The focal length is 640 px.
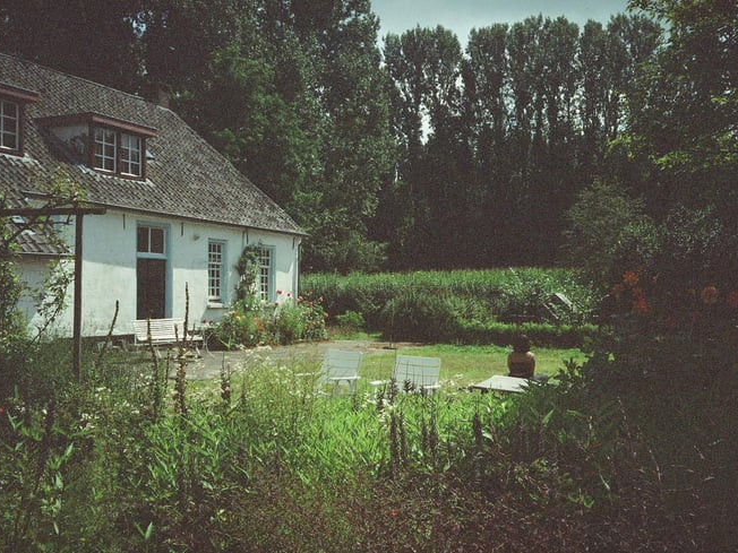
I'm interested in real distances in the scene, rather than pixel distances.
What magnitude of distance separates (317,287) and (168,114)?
29.1ft

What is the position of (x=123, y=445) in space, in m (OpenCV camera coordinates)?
(-1.60, 1.10, 4.19)

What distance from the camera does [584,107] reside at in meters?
47.4

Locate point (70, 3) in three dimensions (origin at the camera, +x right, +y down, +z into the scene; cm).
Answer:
(-1288, -1178, 2768)

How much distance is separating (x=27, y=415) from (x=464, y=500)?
7.94 ft

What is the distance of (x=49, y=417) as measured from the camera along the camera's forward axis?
3.15 meters

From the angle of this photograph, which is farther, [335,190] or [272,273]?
[335,190]

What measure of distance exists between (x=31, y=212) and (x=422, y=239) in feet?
135

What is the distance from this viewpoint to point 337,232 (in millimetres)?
36719

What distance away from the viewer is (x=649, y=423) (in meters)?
4.31

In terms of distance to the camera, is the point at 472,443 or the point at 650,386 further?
the point at 650,386

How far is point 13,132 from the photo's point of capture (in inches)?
557

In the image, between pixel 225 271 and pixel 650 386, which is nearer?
pixel 650 386

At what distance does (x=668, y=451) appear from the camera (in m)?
3.51

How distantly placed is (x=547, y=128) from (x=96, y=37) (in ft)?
107

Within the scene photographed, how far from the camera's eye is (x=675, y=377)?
16.2 feet

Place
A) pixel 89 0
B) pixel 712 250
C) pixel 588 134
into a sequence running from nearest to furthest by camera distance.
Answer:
pixel 712 250 < pixel 89 0 < pixel 588 134

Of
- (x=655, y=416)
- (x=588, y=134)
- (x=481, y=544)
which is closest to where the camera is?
(x=481, y=544)

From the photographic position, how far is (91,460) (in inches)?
170

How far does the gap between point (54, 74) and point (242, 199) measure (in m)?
6.27

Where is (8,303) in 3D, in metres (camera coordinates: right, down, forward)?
(-4.14, 0.31, 7.38)

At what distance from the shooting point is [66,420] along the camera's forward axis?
4.51 m

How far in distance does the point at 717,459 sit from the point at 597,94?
159 feet
